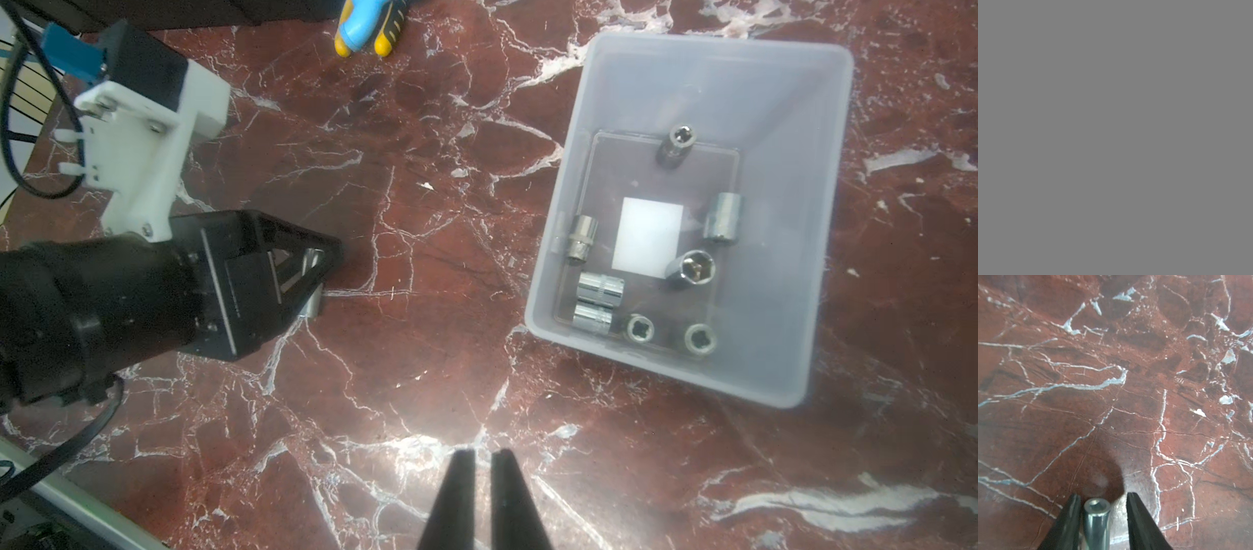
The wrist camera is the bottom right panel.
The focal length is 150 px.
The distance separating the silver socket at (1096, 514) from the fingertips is 10 millimeters.
